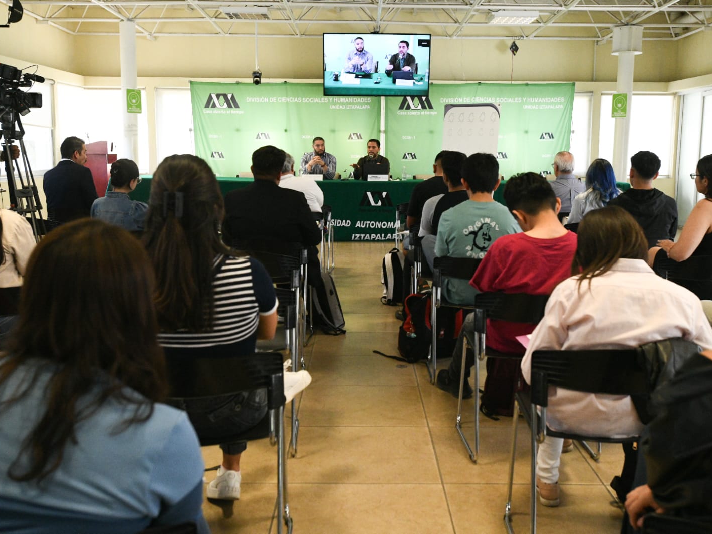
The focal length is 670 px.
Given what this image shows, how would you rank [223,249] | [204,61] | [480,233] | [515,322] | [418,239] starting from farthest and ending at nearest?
[204,61] → [418,239] → [480,233] → [515,322] → [223,249]

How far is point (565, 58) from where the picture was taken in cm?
1254

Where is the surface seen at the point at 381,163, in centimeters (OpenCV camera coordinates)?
(34, -139, 898)

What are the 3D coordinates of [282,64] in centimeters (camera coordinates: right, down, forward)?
(-136, -376, 1248)

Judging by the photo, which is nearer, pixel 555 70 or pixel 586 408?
pixel 586 408

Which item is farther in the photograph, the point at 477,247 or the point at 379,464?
the point at 477,247

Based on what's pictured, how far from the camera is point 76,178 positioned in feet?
17.2

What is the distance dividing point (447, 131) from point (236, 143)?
3.89m

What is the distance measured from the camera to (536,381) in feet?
5.97

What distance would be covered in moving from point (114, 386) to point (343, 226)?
7.86 m

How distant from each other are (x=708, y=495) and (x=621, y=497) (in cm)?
136

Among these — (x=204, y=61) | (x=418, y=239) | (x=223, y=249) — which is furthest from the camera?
(x=204, y=61)

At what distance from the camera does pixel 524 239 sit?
2.61 metres

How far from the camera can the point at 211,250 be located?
5.90 ft

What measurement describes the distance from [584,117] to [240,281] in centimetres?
1223

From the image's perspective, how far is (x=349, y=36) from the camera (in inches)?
412

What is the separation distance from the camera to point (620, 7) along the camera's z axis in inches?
359

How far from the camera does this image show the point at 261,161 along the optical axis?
359 cm

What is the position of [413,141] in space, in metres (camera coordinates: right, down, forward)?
(1.04, -2.26, 12.12)

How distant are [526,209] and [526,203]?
29 mm

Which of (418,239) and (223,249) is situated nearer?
(223,249)

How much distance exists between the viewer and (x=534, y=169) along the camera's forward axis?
1234cm

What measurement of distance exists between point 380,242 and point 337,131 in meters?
4.05
